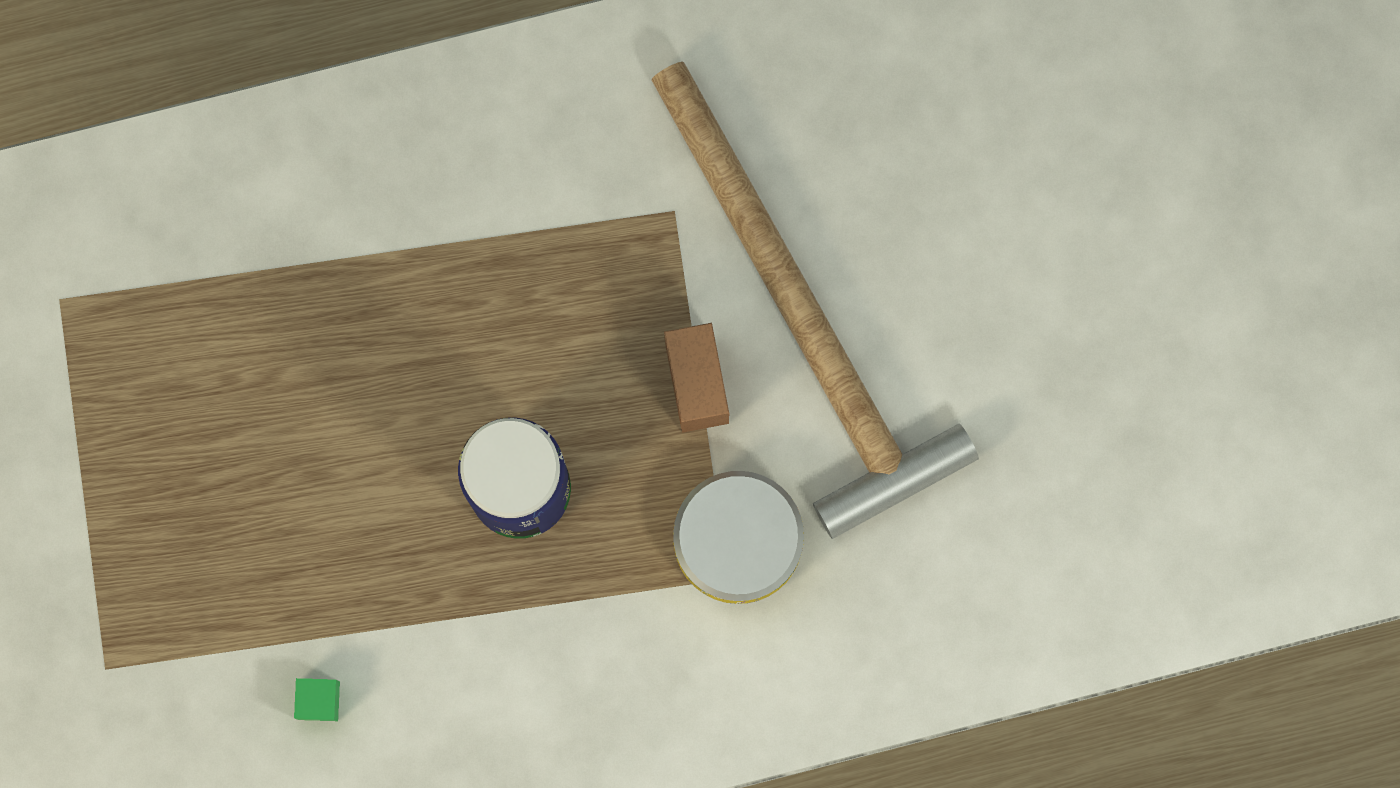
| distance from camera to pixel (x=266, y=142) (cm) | 242 |
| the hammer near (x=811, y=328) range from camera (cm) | 238 |
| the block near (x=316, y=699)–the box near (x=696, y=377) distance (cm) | 32 |
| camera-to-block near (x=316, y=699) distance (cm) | 235 |
